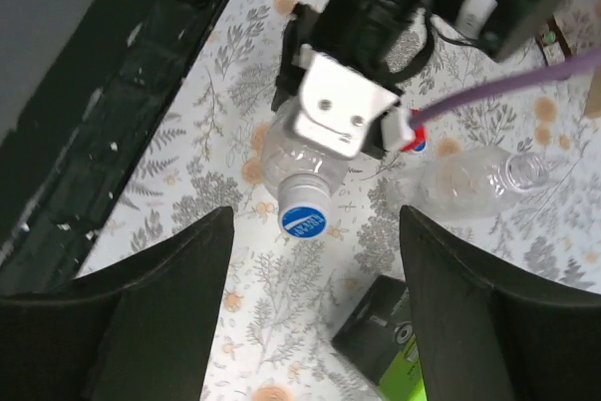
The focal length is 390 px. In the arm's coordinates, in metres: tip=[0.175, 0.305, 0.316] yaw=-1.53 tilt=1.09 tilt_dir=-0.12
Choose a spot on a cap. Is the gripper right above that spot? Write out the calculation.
Cap: pixel (304, 194)
Where the gripper would land: (280, 224)
Error right in the picture ≈ 0.012 m
Error up in the picture ≈ 0.017 m
Picture right, in the arm's axes = (cos(yaw), sin(yaw)) = (cos(-1.53), sin(-1.53)) = (0.041, -0.999)
Picture up, in the arm's axes = (-sin(yaw), cos(yaw)) = (0.999, 0.041)
Move = error right · picture right + error up · picture up = 0.012 · (0.041, -0.999) + 0.017 · (0.999, 0.041) = (0.017, -0.011) m
Target = tip + move = (0.175, 0.305) + (0.017, -0.011) = (0.192, 0.294) m
Length of the move = √(0.017² + (-0.011)²) = 0.02025 m
Lined up (within 0.02 m)? 0.02025 ≥ 0.02, so no
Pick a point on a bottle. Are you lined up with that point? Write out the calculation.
Bottle: pixel (479, 182)
Where the gripper would land: (280, 224)
Error right in the picture ≈ 0.177 m
Error up in the picture ≈ 0.040 m
Picture right, in the arm's axes = (cos(yaw), sin(yaw)) = (cos(-1.53), sin(-1.53)) = (0.041, -0.999)
Picture up, in the arm's axes = (-sin(yaw), cos(yaw)) = (0.999, 0.041)
Move = error right · picture right + error up · picture up = 0.177 · (0.041, -0.999) + 0.040 · (0.999, 0.041) = (0.047, -0.175) m
Target = tip + move = (0.175, 0.305) + (0.047, -0.175) = (0.222, 0.130) m
Length of the move = √(0.047² + (-0.175)²) = 0.181 m
Lined up (within 0.02 m)? 0.181 ≥ 0.02, so no
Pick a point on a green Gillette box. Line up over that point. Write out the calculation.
Green Gillette box: pixel (375, 340)
Where the gripper would land: (280, 224)
Error right in the picture ≈ 0.117 m
Error up in the picture ≈ -0.098 m
Picture right, in the arm's axes = (cos(yaw), sin(yaw)) = (cos(-1.53), sin(-1.53)) = (0.041, -0.999)
Picture up, in the arm's axes = (-sin(yaw), cos(yaw)) = (0.999, 0.041)
Move = error right · picture right + error up · picture up = 0.117 · (0.041, -0.999) + (-0.098) · (0.999, 0.041) = (-0.093, -0.121) m
Target = tip + move = (0.175, 0.305) + (-0.093, -0.121) = (0.082, 0.184) m
Length of the move = √((-0.093)² + (-0.121)²) = 0.153 m
Already lined up (within 0.02 m)? 0.153 ≥ 0.02, so no
